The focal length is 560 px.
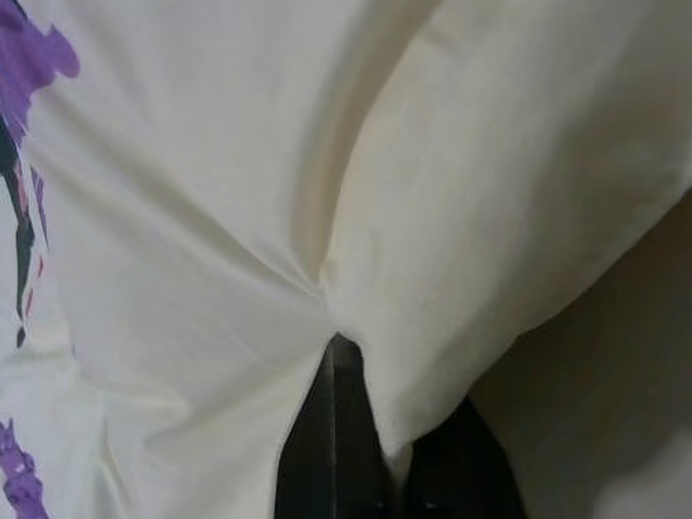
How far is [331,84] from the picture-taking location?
7.9cm

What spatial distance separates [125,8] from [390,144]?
0.068m

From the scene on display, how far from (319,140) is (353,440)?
0.138 feet

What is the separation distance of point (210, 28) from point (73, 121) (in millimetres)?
69

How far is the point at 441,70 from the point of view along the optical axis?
0.070 meters

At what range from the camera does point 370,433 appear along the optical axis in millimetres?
68

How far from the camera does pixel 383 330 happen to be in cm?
7.0

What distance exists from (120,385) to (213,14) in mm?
105

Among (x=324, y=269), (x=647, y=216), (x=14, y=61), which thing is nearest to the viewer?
(x=647, y=216)

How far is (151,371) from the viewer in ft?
0.476

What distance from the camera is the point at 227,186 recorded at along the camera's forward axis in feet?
0.339

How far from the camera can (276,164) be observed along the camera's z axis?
0.090 meters

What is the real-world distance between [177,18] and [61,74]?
58 mm

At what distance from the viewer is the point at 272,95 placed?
0.284ft

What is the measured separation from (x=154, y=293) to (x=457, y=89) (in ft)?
0.324

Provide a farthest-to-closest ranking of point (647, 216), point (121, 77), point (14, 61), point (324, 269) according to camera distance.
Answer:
point (14, 61)
point (121, 77)
point (324, 269)
point (647, 216)

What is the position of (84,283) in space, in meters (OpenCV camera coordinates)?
(-0.073, 0.007, 0.156)

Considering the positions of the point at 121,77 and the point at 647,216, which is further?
the point at 121,77

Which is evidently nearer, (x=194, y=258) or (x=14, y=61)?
(x=194, y=258)

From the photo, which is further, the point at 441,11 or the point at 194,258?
the point at 194,258

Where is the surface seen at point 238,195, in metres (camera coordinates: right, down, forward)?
(-0.019, -0.011, 0.102)

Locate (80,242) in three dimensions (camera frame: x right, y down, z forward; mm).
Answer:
(-73, -5, 154)

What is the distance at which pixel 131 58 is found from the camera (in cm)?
11.3
